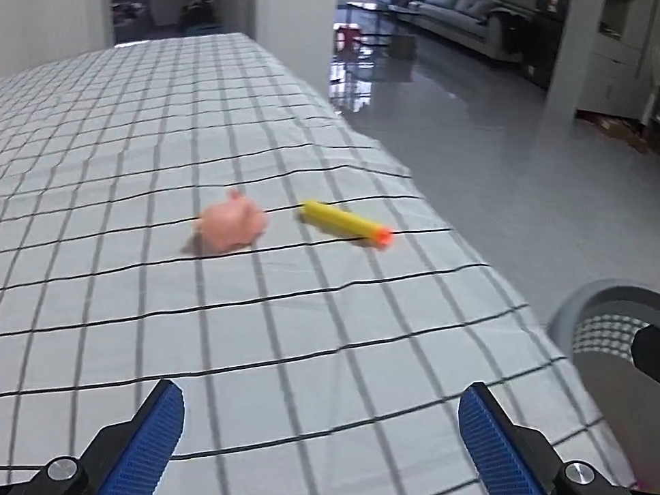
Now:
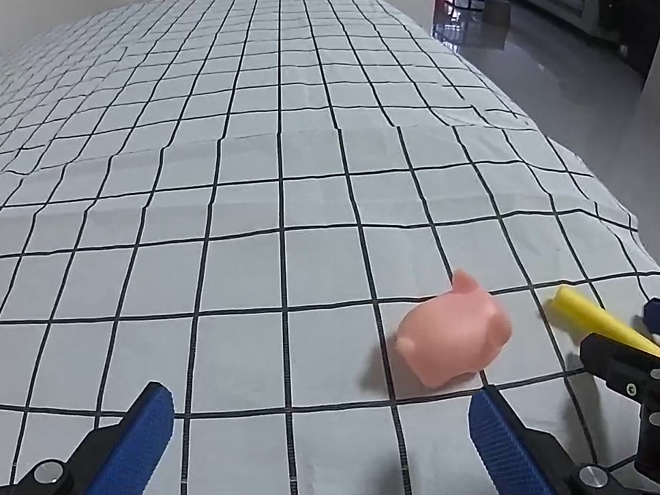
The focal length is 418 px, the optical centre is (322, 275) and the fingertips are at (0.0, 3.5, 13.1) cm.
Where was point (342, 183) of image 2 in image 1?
[190, 169]
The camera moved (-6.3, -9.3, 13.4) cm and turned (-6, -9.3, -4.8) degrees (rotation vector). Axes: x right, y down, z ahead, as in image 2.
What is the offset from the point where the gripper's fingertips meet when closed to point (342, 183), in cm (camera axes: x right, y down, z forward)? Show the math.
In image 1: (190, 169)
Lens distortion: too large to triangulate
Depth ≈ 23.4 cm
Right of the camera ≈ 1.2 cm
Down from the camera ≈ -5.3 cm
From the fingertips = (right, down, depth) - fingertips = (1.2, -5.3, 23.4) - (0.0, 3.5, 13.1) = (1.2, -8.8, 10.3) cm
Between the fingers? no
